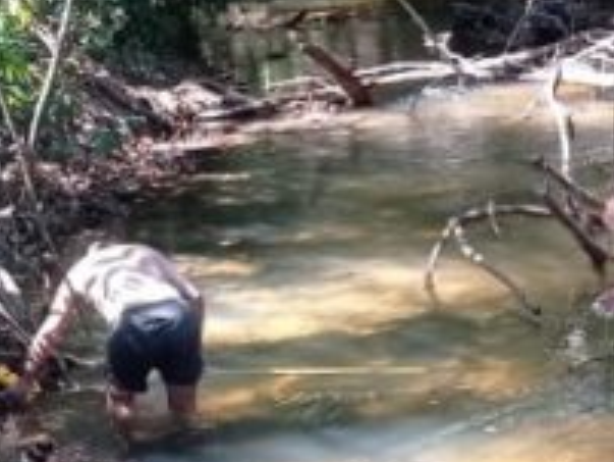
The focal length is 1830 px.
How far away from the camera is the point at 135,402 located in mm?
8204

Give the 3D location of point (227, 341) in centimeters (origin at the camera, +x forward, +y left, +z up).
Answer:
(949, 41, -57)

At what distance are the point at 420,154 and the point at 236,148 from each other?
1.54 metres

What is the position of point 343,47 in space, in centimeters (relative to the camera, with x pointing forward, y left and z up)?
(2190, -43, 217)

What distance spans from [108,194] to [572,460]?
577cm

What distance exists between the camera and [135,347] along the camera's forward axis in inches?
304

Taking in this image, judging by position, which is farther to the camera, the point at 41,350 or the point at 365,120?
the point at 365,120

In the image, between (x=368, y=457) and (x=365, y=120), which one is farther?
(x=365, y=120)

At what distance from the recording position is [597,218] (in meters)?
10.3

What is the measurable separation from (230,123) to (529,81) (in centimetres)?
267

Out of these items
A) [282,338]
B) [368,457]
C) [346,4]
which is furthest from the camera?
[346,4]

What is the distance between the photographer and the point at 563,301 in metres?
10.1

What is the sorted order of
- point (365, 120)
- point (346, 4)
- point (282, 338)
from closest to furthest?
point (282, 338) < point (365, 120) < point (346, 4)

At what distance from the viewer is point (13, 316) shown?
8788 mm

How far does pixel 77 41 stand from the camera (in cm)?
1382

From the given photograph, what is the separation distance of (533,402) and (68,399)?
2.09 m

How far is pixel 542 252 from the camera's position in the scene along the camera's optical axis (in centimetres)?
1129

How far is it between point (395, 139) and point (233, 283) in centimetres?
490

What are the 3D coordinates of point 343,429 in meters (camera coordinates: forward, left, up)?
(8.03, -0.15, -0.86)

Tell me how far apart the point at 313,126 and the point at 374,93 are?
4.98ft

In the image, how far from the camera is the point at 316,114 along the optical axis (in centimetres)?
1671

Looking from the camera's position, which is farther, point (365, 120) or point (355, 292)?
point (365, 120)

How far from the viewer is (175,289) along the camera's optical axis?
7766mm
